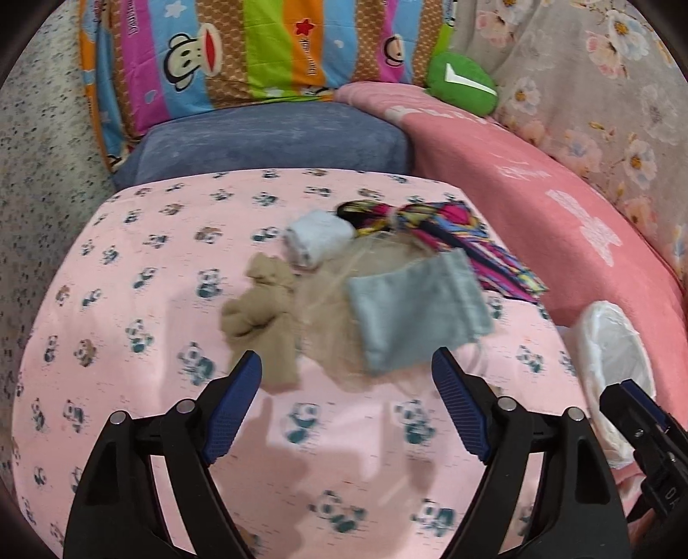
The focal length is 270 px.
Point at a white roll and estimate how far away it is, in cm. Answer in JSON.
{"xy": [316, 239], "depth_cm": 22.8}
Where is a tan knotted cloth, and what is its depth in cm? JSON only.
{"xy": [262, 318], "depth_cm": 18.6}
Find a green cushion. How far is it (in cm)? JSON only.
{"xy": [462, 84], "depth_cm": 85.2}
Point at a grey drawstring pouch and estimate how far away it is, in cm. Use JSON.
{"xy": [415, 310], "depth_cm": 18.4}
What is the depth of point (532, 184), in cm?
43.6
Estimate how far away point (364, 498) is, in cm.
13.4
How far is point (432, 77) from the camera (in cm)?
89.4
